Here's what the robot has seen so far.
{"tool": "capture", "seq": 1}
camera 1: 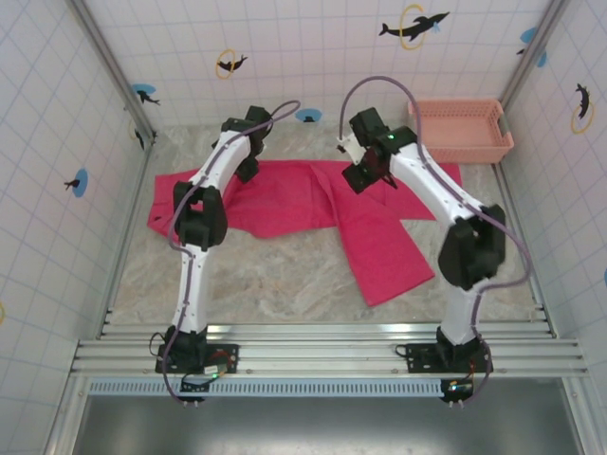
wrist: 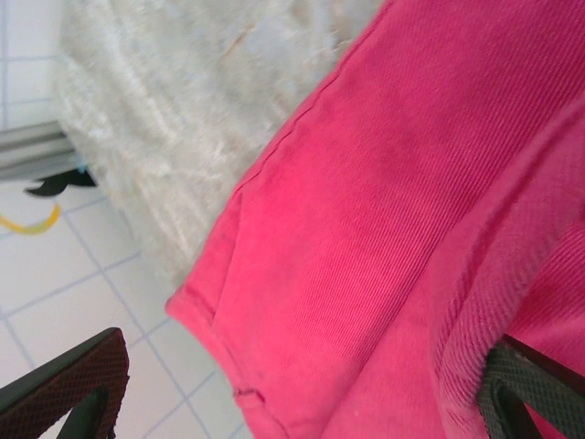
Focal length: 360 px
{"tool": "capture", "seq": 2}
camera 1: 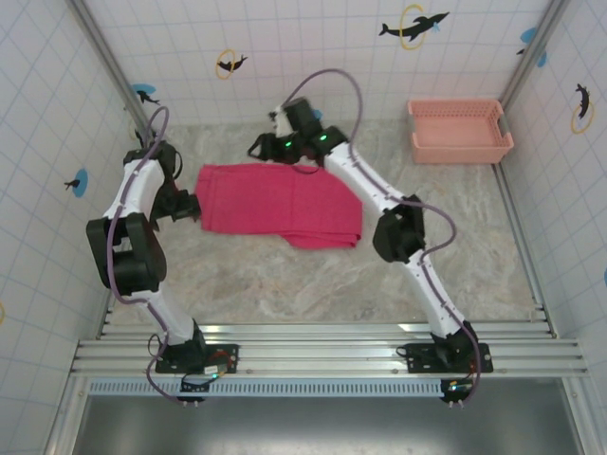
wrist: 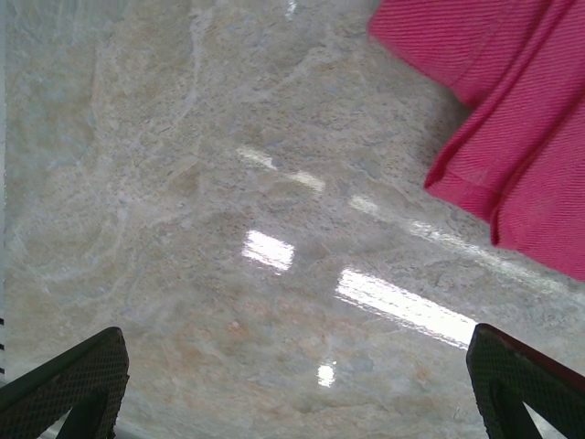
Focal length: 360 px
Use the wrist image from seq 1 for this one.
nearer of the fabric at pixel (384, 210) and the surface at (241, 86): the fabric at pixel (384, 210)
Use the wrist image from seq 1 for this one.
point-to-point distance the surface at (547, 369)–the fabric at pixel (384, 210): 9.4 cm
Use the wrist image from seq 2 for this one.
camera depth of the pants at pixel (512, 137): 14.6 cm
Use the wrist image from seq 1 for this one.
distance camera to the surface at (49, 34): 28.9 cm
